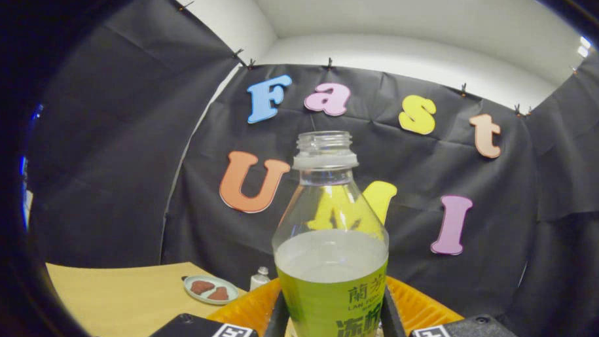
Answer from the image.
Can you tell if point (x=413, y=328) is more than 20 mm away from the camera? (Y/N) Y.
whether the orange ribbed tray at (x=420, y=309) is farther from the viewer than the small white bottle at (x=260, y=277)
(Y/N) N.
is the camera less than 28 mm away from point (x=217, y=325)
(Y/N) N.
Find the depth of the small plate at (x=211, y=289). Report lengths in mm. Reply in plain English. The depth is 600 mm.
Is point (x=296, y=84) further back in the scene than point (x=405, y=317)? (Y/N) Y.
